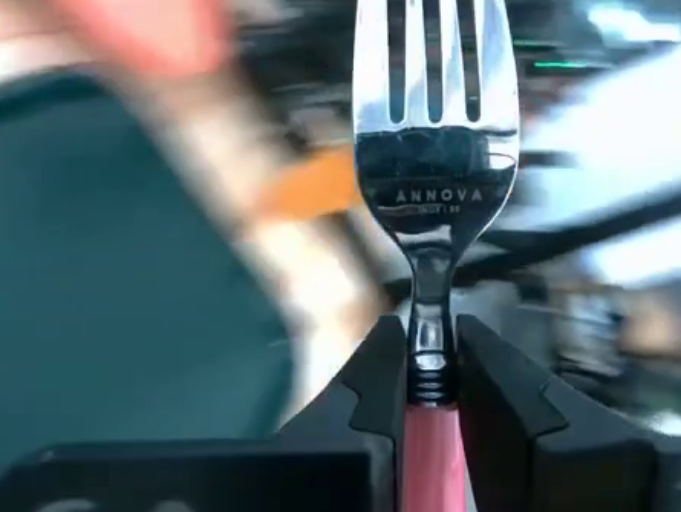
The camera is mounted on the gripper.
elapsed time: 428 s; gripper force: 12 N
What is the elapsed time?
428 s

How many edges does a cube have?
A cube has 12 edges.

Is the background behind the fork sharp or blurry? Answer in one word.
Blurry

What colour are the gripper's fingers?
Black

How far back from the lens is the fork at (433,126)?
9.6 centimetres.

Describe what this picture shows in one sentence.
A black gripper holds a shiny metal fork with a pinkish-red handle, its tines pointing up, in front of a blurry, cluttered background with a dark green surface on the left.

